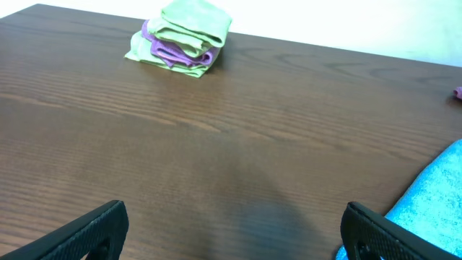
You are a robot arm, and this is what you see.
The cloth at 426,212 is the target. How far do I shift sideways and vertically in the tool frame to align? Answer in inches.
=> Right 8.2 in; down 4.6 in.
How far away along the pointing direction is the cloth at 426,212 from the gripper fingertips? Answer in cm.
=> Around 11.4 cm.
